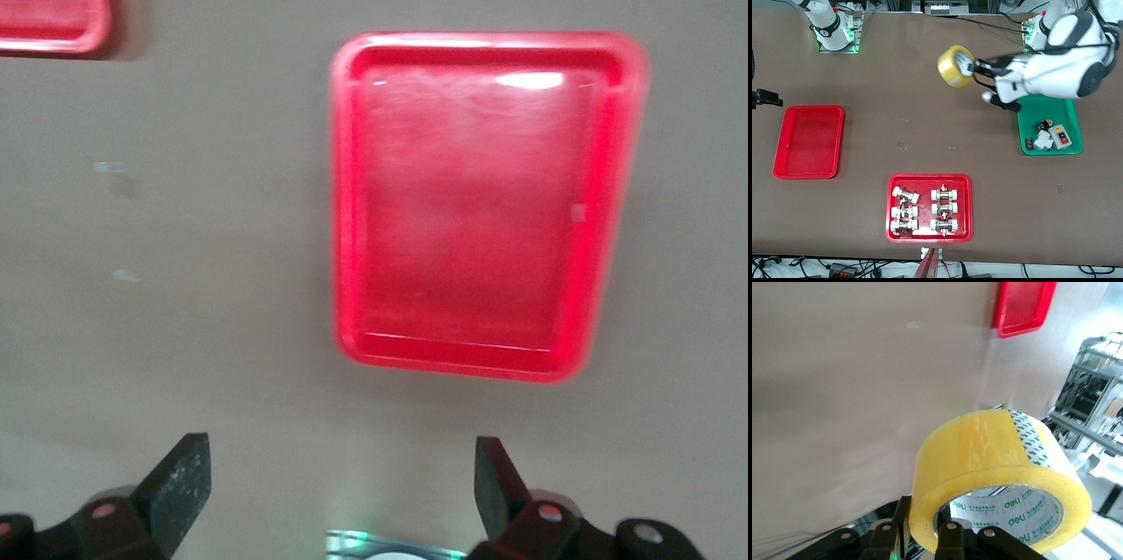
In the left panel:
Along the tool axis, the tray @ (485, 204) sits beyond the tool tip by 307mm.
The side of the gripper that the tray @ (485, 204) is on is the right.
